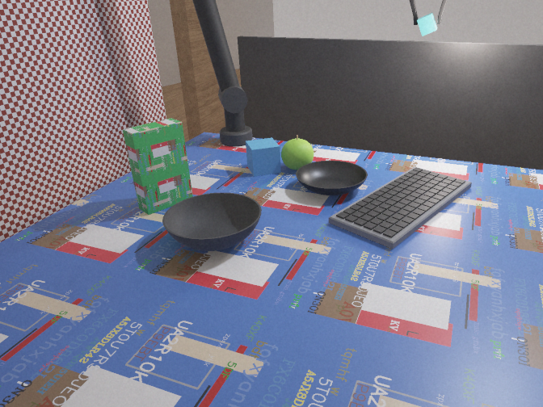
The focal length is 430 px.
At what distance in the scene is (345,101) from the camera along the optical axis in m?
1.308

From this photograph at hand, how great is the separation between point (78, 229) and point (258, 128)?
810 millimetres

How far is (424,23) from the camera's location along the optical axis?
44.24 inches

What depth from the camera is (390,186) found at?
841mm

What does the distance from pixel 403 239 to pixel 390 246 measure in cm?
3.3

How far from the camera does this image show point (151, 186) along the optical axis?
0.806m

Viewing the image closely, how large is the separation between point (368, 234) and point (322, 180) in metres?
0.243

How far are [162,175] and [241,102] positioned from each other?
368 mm

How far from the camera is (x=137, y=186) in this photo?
0.812 m

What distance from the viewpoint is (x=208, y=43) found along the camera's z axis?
1038 mm

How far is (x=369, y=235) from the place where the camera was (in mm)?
698

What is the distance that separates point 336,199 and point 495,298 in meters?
0.356

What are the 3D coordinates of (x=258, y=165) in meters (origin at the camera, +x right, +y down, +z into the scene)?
(-0.028, -0.082, 0.950)

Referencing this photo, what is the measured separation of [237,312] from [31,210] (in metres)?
0.619

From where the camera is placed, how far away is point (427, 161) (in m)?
0.995

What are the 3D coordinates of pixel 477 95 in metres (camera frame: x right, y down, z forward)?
(0.562, -0.294, 1.142)

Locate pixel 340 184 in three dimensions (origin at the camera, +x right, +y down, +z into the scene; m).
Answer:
(0.144, -0.039, 0.892)

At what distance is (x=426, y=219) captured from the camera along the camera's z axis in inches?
28.97
